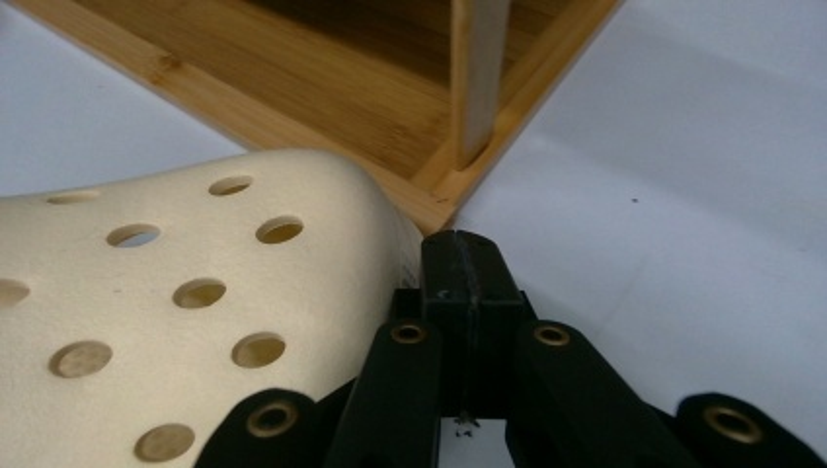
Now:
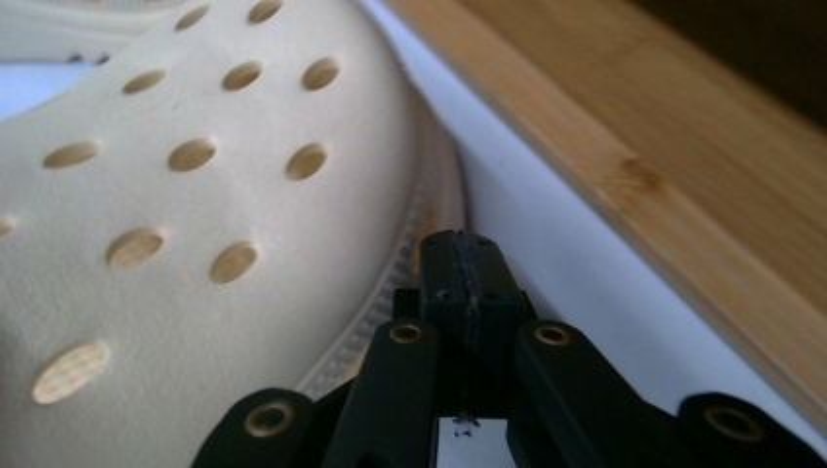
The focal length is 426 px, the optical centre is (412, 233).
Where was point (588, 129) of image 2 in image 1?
[143, 48]
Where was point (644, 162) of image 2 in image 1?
[175, 56]
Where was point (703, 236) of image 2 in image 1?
[202, 83]
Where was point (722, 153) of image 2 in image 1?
[229, 42]
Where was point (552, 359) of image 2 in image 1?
on the gripper
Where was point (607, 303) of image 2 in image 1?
[155, 138]
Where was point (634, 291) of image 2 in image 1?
[173, 128]
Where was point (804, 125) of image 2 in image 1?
[278, 17]
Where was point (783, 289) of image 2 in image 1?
[241, 95]
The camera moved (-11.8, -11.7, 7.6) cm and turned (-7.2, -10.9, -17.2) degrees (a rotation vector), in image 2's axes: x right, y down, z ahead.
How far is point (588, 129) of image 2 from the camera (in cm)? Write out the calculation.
Same point in image 1: (143, 48)
Lens distortion: small
Without the rotation = (143, 48) rotated by (7.2, 10.9, 17.2) degrees = (301, -60)
Disparity in x = 301 − 588 = -287 px
Pixels from centre = 301 − 412 = -111 px
Depth = (focal length × move right − pixels from centre × move ahead) / disparity = (426 × (-11.8) − (-111) × 7.6) / (-287) = (-5026.8 − (-843.6)) / (-287) = -4183.2 / (-287) = 14.6 cm
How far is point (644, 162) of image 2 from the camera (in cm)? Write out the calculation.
Same point in image 1: (175, 56)
Lens distortion: small
Without the rotation = (175, 56) rotated by (7.2, 10.9, 17.2) degrees = (327, -46)
Disparity in x = 327 − 644 = -317 px
Pixels from centre = 327 − 412 = -85 px
Depth = (focal length × move right − pixels from centre × move ahead) / disparity = (426 × (-11.8) − (-85) × 7.6) / (-317) = (-5026.8 − (-646)) / (-317) = -4380.8 / (-317) = 13.8 cm
